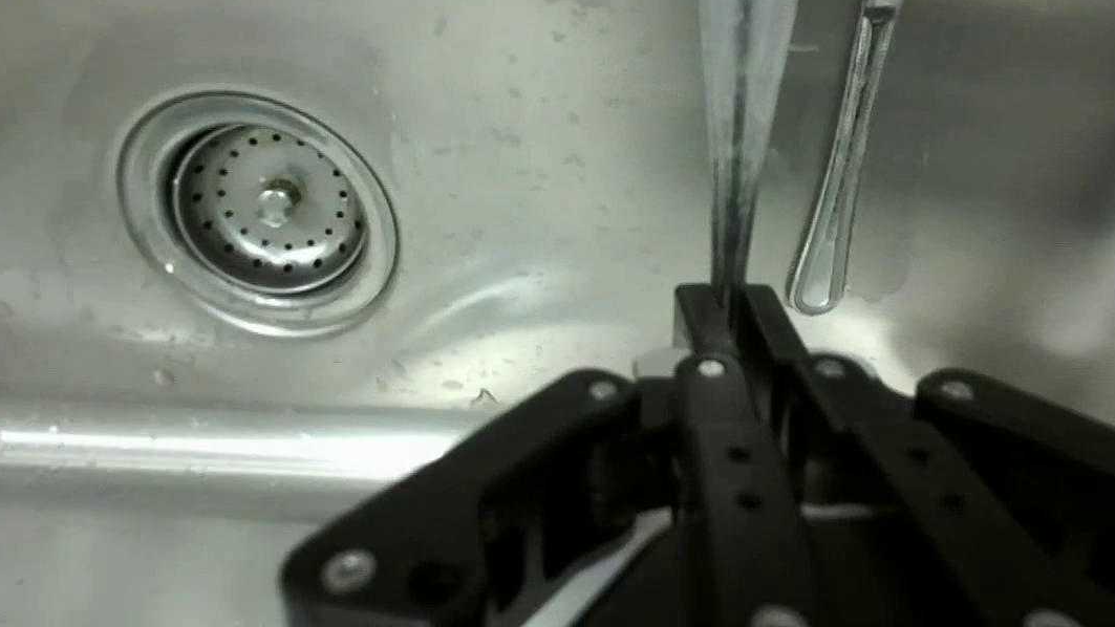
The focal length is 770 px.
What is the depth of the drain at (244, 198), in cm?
29.9
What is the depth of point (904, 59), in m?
0.260
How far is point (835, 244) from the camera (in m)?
0.303
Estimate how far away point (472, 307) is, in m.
0.334
